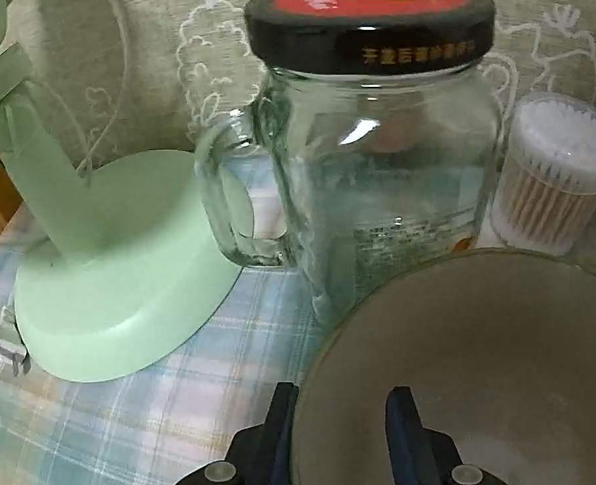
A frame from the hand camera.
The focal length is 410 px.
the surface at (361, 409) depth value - 4 inches
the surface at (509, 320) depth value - 5 inches
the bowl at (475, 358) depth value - 5 inches
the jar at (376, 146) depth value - 4 inches
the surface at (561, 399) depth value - 5 inches
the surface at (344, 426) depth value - 4 inches
